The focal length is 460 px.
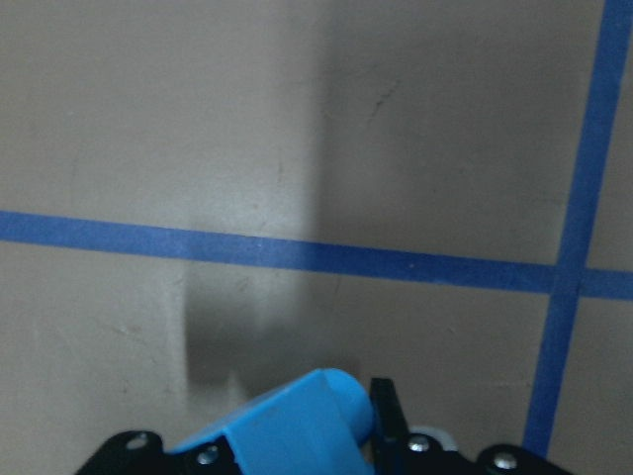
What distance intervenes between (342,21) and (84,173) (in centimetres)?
9.5

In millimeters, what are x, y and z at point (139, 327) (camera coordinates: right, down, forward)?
(-61, 30, 156)

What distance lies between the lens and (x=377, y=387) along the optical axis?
150 millimetres

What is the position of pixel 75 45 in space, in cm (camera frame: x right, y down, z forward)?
(-7.5, -6.0, 14.1)

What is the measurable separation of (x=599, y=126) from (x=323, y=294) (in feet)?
0.341

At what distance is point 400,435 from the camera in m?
0.120

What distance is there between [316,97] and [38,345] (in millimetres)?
126

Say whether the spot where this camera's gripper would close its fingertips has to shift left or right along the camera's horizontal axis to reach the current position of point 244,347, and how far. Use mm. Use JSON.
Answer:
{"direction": "left", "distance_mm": 38}

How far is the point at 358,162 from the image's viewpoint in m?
0.148

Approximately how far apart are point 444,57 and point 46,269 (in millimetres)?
146

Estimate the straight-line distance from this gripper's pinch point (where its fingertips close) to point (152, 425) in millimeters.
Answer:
71

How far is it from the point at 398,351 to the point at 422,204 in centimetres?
5.1

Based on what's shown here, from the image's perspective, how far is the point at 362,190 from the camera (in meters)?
0.149

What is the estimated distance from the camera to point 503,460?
10.5 cm

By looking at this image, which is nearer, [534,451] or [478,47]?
[478,47]

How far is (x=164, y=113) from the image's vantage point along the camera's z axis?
0.475 ft

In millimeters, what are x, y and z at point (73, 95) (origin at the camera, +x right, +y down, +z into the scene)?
(-77, -45, 144)

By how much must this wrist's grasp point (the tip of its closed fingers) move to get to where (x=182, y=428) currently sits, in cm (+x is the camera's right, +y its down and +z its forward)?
(-6.1, 0.9, 0.2)

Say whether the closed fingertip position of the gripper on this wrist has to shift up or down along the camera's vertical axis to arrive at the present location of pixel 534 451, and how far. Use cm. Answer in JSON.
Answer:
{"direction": "down", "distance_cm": 1.9}

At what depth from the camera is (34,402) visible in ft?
0.525

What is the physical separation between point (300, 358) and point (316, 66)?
0.315 ft

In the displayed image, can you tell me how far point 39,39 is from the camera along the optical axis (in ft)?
0.462

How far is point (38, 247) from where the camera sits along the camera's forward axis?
151mm
